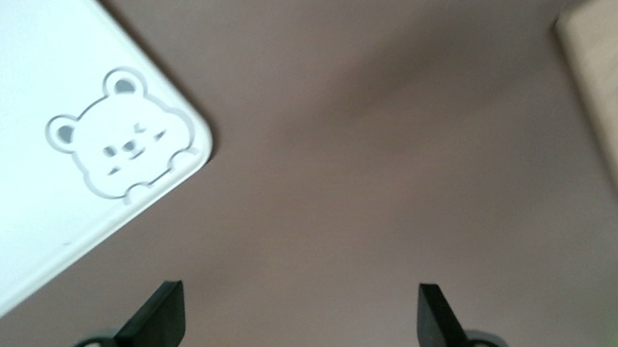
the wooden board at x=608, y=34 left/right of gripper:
right
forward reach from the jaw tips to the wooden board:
8.2 inches
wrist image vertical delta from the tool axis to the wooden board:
up by 5.5 inches
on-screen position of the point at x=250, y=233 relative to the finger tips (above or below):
above
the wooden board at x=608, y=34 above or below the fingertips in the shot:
above
